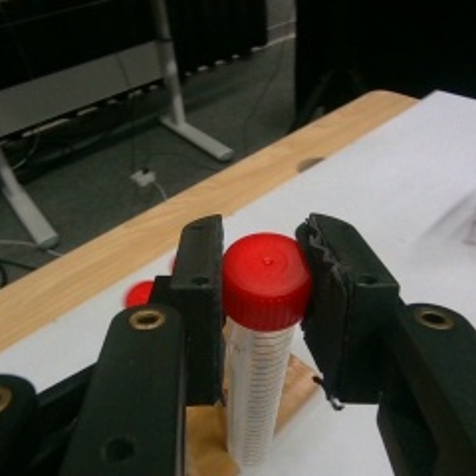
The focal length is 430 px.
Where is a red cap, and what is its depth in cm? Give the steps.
Pixel: (266, 270)
Opposite edges: (266, 233), (266, 330)
Apparent span = 330 − 233 = 97 px
Real span ≈ 2.0 cm
Depth = focal length × real span ÷ apparent span = 430 × 2.0 ÷ 97 = 8.9 cm
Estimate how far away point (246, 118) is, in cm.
195.2
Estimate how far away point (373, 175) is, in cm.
48.2
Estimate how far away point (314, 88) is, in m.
1.564
